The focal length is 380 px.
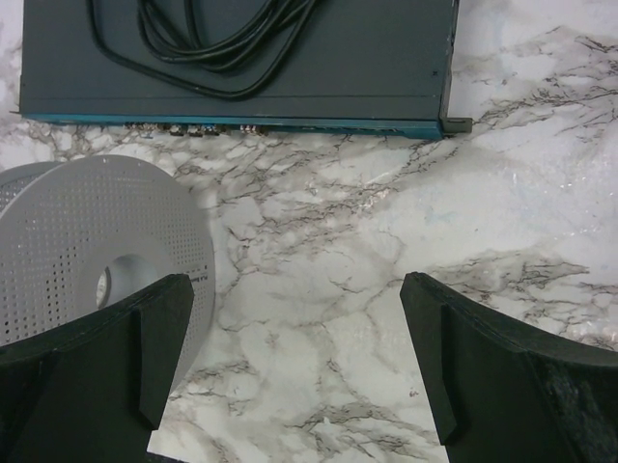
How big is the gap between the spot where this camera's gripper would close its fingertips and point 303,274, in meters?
0.19

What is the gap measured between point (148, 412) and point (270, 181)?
0.835 ft

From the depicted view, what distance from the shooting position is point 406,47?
0.25 m

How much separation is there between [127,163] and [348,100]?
0.17 metres

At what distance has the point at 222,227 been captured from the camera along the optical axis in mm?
366

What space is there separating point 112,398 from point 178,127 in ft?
1.01

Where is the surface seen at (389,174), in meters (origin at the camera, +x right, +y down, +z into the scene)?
(0.062, -0.047, 0.302)

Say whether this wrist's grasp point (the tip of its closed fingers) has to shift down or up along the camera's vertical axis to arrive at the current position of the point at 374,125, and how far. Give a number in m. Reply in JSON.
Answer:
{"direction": "up", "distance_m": 0.094}

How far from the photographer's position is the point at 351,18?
264 millimetres

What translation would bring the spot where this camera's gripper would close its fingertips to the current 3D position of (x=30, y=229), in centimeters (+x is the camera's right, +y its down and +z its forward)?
(-15.6, -2.2, 6.7)

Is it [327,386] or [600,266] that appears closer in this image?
[600,266]

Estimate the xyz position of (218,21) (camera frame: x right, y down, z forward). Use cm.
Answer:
(-7.5, -17.2, 30.6)

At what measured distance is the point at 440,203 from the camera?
0.29m

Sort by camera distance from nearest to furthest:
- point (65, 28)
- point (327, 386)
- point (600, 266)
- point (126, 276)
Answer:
point (600, 266) → point (126, 276) → point (327, 386) → point (65, 28)

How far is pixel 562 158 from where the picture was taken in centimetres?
25.5

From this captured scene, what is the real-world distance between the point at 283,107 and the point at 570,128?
201 millimetres

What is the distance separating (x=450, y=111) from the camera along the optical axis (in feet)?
0.92

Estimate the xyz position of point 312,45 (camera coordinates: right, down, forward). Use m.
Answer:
(0.001, -0.138, 0.276)

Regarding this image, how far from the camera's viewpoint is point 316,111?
0.910 ft

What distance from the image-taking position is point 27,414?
64 millimetres

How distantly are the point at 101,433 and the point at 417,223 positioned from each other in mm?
252

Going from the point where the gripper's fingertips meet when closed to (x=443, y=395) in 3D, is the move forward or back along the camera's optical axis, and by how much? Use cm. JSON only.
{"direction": "back", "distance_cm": 4.0}

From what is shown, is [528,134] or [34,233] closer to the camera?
[34,233]

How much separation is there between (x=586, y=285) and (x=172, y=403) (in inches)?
15.53

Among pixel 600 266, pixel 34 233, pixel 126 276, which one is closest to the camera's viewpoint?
pixel 34 233

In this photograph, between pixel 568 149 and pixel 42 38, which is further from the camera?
pixel 42 38

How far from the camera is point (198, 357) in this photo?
38.5 centimetres
